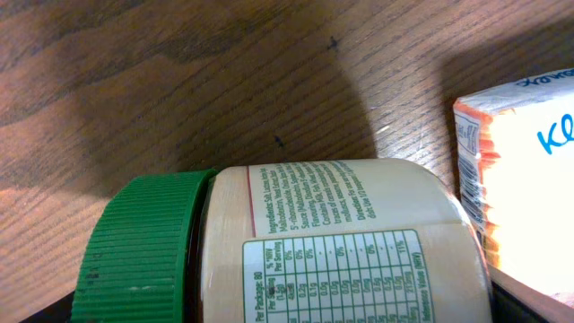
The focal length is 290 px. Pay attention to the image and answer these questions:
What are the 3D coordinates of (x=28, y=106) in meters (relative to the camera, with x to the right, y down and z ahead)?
(-0.089, -0.019, 0.100)

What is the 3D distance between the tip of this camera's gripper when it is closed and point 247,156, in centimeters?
4.1

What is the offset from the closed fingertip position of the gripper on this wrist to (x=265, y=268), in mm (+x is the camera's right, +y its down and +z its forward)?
(-4, -13, -35)

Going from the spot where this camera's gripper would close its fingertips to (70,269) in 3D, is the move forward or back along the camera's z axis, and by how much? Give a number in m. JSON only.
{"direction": "forward", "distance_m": 0.031}

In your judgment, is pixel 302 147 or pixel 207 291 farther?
pixel 302 147

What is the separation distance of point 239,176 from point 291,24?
52 mm

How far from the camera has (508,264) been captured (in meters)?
0.100

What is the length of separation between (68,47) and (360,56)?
0.096 meters

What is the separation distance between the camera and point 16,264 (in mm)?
124

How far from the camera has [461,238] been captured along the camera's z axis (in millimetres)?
64

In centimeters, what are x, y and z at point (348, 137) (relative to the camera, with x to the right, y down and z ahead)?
(2.4, -0.8, 10.8)

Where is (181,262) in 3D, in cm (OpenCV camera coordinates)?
(-2.2, 2.2, 6.2)

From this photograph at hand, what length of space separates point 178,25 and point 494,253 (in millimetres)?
132

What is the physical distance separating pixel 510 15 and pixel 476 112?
0.120 ft

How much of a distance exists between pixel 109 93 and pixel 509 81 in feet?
0.460

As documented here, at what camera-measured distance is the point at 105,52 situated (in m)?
0.095

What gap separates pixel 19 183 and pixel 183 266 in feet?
0.311

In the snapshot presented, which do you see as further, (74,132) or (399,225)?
(74,132)

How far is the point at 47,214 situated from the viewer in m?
0.115

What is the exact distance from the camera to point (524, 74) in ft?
0.333

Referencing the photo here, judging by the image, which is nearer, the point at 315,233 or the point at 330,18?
the point at 315,233

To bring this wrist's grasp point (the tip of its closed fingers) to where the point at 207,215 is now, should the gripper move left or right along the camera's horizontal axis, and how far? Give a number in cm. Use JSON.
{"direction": "left", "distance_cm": 1.8}

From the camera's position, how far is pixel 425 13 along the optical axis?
93mm

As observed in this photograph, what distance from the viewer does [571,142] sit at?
8.1 centimetres

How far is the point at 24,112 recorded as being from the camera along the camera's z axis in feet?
0.330
